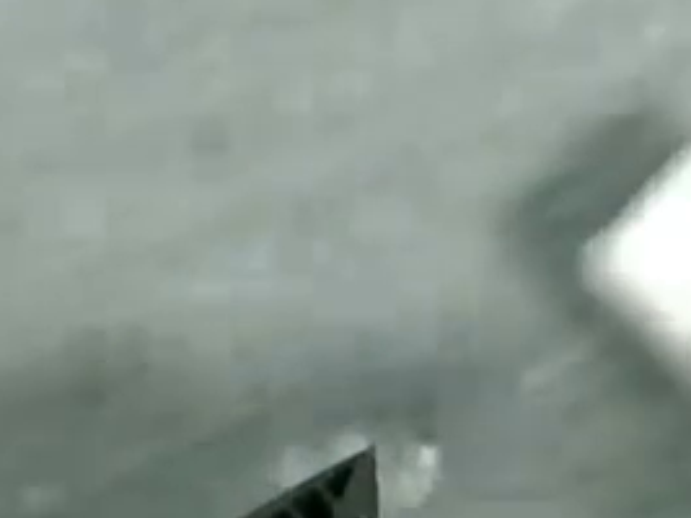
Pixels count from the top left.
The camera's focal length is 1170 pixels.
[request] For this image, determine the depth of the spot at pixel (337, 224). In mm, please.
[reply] 175 millimeters
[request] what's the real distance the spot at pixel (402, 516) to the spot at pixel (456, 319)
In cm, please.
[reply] 3.0 centimeters
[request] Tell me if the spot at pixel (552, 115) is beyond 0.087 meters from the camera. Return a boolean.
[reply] true
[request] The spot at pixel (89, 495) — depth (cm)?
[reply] 17.6 centimeters
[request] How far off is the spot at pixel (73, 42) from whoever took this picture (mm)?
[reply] 183 millimeters
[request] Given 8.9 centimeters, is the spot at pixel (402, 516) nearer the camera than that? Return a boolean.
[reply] false
